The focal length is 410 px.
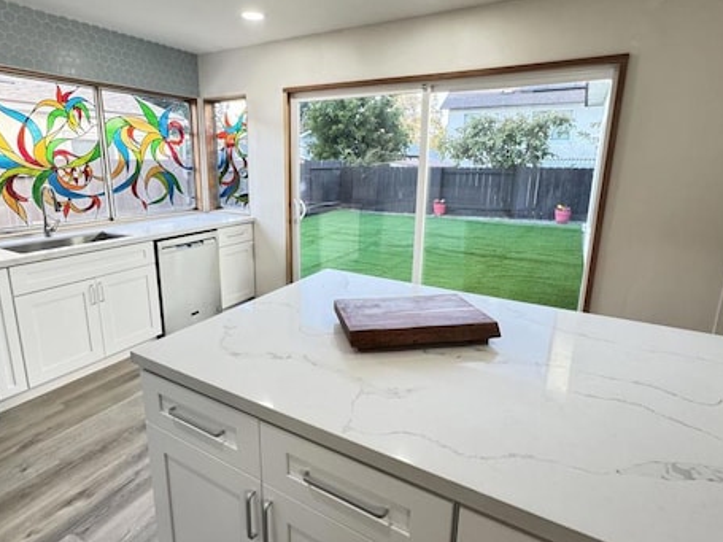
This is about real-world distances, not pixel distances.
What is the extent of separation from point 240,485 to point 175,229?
2530 millimetres

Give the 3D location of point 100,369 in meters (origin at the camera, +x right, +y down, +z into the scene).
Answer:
(-1.82, 0.68, 2.80)

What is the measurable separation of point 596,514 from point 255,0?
2.98 m

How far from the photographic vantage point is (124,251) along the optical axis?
2.78 meters

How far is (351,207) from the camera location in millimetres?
3836

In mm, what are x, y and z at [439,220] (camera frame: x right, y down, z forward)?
(609, -420, 3330)

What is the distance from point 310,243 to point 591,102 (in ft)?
8.38

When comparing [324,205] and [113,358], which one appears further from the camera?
[324,205]

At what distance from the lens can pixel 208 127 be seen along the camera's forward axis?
401cm

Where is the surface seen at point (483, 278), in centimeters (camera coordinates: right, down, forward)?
(117, 6, 411)

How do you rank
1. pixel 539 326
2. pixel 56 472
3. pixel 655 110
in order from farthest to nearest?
pixel 655 110
pixel 56 472
pixel 539 326

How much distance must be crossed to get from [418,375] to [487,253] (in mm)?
3345

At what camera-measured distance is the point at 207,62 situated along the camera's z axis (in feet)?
12.4

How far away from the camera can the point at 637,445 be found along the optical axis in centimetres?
82

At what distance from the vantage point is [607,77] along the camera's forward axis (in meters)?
2.56

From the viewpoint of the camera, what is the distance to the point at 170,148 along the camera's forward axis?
12.3 feet

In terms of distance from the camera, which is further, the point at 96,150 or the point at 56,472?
the point at 96,150

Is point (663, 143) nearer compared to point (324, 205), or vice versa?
point (663, 143)

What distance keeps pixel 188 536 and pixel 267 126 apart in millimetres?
3227

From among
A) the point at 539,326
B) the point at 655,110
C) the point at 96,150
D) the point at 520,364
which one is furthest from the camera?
the point at 96,150

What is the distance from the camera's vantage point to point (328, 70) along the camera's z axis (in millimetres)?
3267

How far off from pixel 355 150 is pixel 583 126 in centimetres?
172

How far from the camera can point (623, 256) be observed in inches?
106
